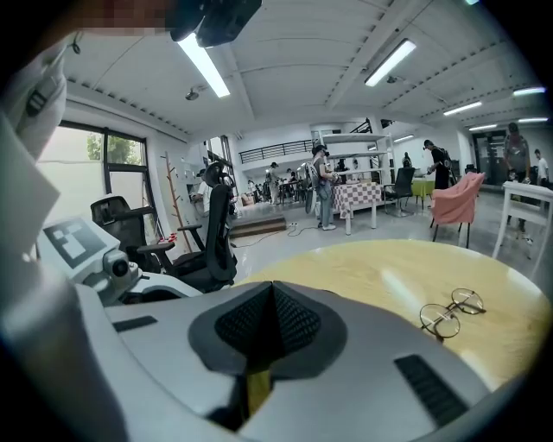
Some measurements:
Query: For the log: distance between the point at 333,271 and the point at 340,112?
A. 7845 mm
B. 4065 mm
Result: B
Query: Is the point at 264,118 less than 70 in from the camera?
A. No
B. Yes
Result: A
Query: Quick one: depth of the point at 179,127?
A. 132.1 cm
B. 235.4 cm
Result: B
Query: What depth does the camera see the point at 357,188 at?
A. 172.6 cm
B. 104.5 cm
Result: A
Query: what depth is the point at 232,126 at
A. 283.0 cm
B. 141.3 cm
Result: A
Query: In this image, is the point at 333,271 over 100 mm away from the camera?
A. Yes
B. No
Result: A
